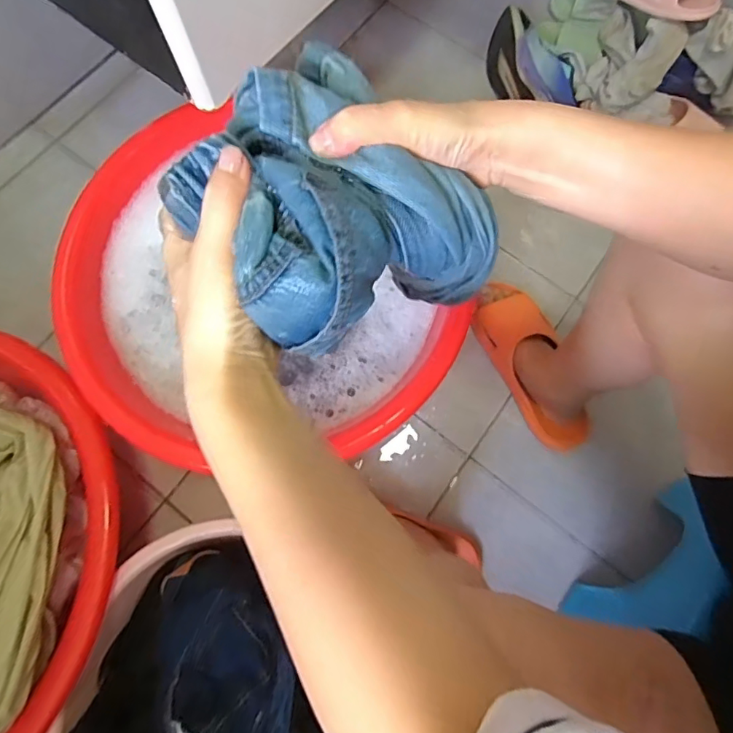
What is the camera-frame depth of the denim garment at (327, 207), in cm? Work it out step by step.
Edge pixels: (247, 75), (470, 299)
Actual size across the line of sight ≈ 18.2 cm
Apparent size = sqrt((470 - 247)^2 + (299 - 75)^2) = 316 px
Focal length ≈ 520 px
Depth = focal length * actual size / apparent size = 520 * 18.2 / 316 = 29.9 cm
